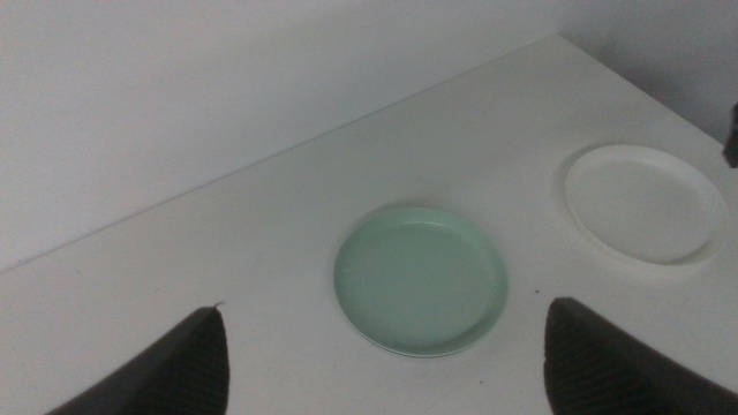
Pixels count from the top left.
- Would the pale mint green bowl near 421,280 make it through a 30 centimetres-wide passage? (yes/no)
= Yes.
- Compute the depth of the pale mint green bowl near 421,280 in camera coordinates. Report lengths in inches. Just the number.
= 22.8
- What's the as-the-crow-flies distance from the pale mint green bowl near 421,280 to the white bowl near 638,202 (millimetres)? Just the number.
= 284
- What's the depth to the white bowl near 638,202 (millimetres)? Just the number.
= 630
